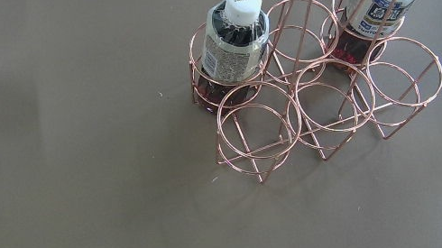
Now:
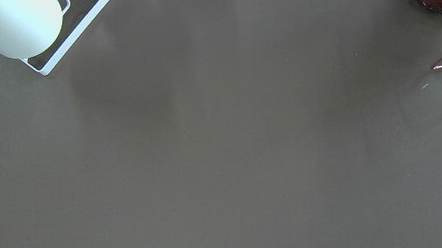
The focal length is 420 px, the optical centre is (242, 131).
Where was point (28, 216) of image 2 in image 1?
out of view
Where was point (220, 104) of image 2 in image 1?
[23, 215]
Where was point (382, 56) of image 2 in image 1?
[176, 156]
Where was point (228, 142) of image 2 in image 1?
out of view
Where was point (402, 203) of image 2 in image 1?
out of view
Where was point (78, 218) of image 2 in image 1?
out of view
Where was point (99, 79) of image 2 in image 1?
out of view
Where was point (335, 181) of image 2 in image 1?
out of view
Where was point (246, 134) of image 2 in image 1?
[48, 243]
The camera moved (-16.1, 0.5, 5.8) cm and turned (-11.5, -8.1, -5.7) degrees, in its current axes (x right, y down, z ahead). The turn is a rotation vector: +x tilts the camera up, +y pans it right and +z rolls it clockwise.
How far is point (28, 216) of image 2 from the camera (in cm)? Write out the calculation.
In image 1: out of view, so can't triangulate
Estimated depth ≈ 45.4 cm
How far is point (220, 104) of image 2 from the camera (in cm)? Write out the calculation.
In image 1: (23, 215)
Lens distortion: small
Without the rotation = (23, 215) rotated by (11.5, 8.1, 5.7) degrees = (94, 110)
Shift in x = 94 - 220 = -126 px
Pixels from centre = 94 - 242 = -148 px
Depth = (focal length · move right - pixels from centre · move ahead) / shift = (420 · (-16.1) - (-148) · 5.8) / (-126) = (-6762 - (-858.4)) / (-126) = -5903.6 / (-126) = 46.9 cm
